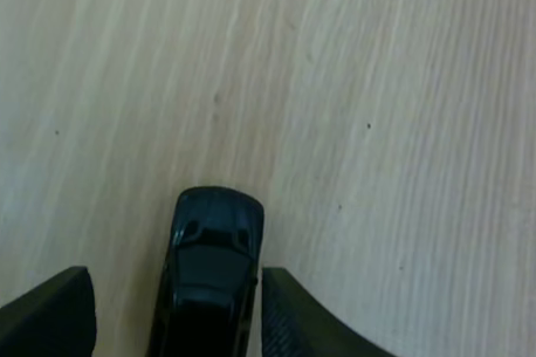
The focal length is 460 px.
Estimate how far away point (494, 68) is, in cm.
16.1
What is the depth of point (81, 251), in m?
0.144
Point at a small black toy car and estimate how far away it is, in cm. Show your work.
Pixel: (204, 334)
Opposite edges: (156, 303), (251, 318)
Span in the image = √((251 − 156)² + (318 − 303)²) = 96 px
Actual span ≈ 2.7 cm
Depth = focal length × actual span / span in the image = 460 × 2.7 / 96 = 12.9 cm
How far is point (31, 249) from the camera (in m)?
0.143
